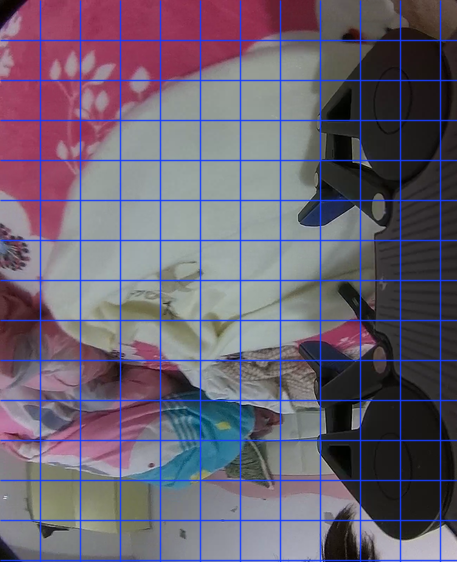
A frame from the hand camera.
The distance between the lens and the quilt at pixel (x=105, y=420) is 57 cm.
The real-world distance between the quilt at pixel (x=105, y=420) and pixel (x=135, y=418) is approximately 9 cm.
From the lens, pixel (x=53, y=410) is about 52 cm away.
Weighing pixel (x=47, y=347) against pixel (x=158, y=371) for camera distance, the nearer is pixel (x=47, y=347).
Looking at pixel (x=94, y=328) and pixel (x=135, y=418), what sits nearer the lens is pixel (x=94, y=328).
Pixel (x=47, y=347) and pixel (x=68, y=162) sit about 38 cm from each other.
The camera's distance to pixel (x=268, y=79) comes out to 13 cm.
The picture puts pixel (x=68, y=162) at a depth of 18 cm.
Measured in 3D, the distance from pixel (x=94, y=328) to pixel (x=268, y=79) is 43 cm.
